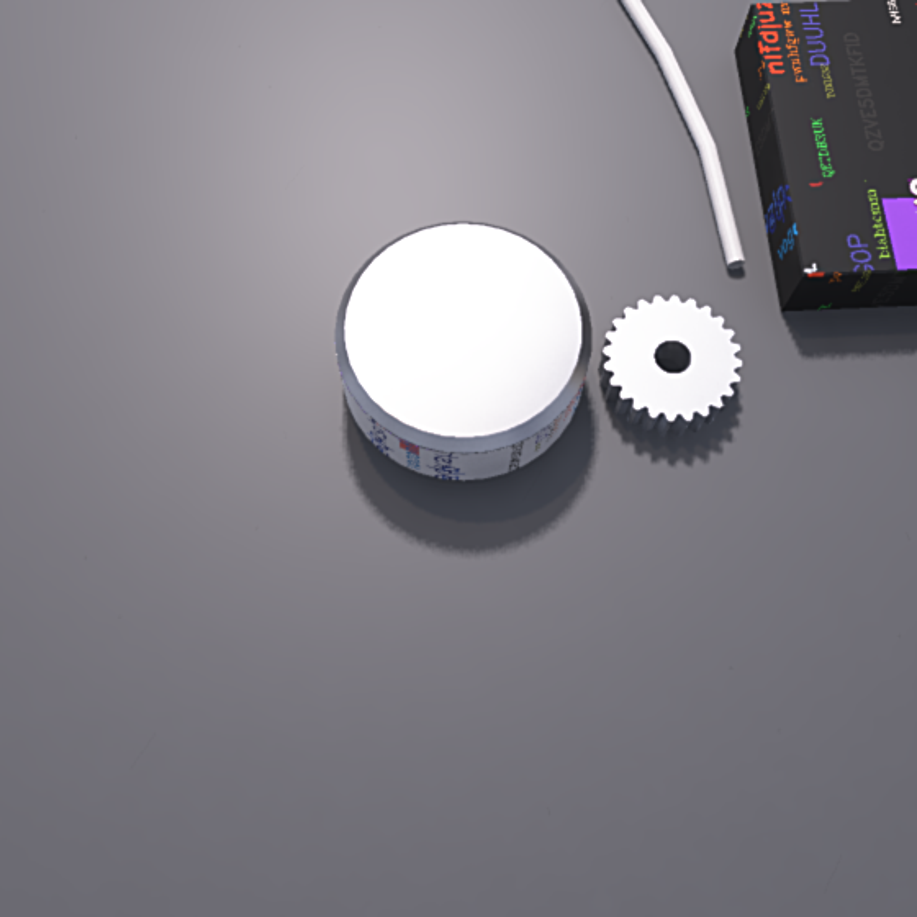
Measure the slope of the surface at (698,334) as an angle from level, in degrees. Approximately 0 degrees
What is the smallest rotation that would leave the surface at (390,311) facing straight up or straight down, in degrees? Approximately 0 degrees
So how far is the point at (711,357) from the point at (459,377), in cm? Approximately 9.1 centimetres
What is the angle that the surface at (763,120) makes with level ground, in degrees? Approximately 89 degrees
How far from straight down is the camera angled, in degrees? Approximately 20 degrees
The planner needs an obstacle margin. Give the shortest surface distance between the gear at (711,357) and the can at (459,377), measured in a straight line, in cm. Approximately 0.6 centimetres
